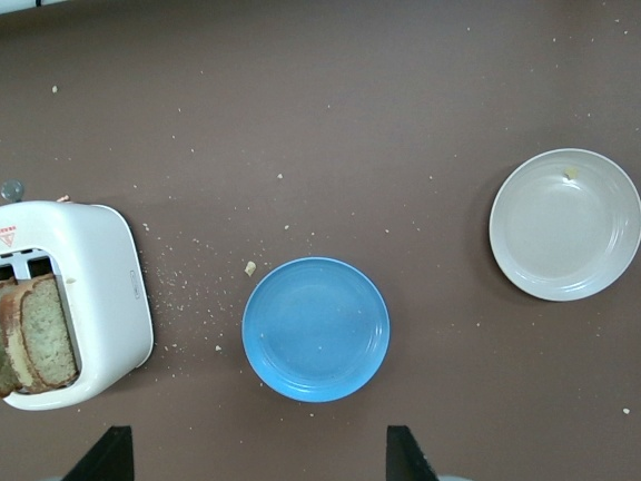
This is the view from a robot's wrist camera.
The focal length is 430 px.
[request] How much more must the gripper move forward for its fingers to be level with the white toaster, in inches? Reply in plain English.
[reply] The approach-axis offset between the TCP and the white toaster is 11.7 in.
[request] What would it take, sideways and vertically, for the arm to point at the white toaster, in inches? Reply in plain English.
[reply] For a straight-on approach to the white toaster, shift the end effector 7.8 in left and 0.9 in up.
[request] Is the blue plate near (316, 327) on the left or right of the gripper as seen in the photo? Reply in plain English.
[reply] To reach the blue plate, the hand has to go right.
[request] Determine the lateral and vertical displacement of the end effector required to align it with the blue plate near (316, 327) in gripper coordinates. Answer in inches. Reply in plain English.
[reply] The in-plane displacement from the gripper axis to the blue plate near (316, 327) amounts to 1.9 in right and 2.0 in down.
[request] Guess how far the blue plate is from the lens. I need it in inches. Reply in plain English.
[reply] From the viewpoint of this photo, the blue plate is 23.4 in away.
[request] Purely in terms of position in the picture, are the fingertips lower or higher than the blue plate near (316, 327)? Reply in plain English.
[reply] In the picture, the fingertips appear lower than the blue plate near (316, 327).
